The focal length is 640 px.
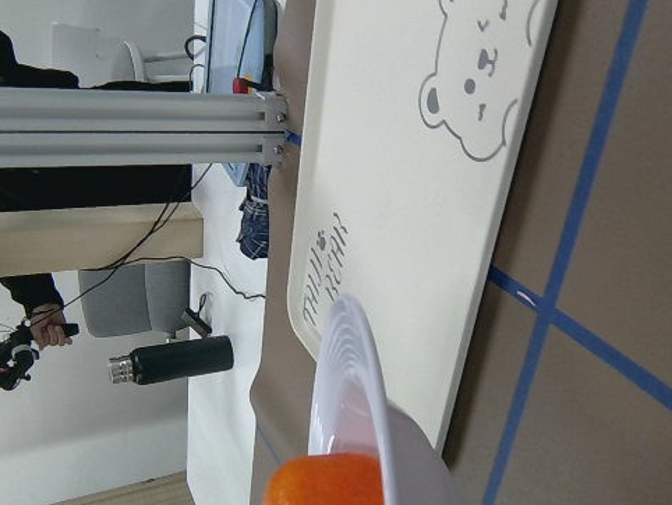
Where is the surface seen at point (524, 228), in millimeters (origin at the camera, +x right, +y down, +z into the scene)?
(109, -14, 373)

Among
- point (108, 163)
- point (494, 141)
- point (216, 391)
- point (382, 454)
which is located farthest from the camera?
point (216, 391)

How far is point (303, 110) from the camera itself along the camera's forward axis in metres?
0.617

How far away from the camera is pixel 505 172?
36.5cm

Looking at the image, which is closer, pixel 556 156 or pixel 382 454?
pixel 382 454

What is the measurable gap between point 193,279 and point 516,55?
4.000ft

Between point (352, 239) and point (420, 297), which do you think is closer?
point (420, 297)

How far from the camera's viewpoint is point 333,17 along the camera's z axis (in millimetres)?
550

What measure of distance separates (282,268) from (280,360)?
11.0cm

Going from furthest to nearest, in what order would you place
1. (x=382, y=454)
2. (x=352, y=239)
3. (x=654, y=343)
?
(x=352, y=239) > (x=654, y=343) > (x=382, y=454)

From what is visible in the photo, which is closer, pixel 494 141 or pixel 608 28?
pixel 608 28

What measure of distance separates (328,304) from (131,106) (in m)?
0.252

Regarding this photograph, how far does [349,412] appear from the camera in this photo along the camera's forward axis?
0.261 metres

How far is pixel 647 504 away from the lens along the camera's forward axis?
311 mm

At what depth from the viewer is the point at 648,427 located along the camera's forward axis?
308 millimetres

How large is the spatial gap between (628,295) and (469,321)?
0.114 m

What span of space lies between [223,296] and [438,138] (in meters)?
0.917

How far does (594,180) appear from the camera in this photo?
0.327m

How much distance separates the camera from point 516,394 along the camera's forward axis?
0.391 meters

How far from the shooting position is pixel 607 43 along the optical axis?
12.36 inches

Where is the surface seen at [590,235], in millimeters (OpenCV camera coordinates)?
(131, -9, 331)

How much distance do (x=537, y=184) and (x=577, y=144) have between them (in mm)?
35

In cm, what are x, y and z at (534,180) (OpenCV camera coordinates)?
(11.2, -4.0, 36.3)
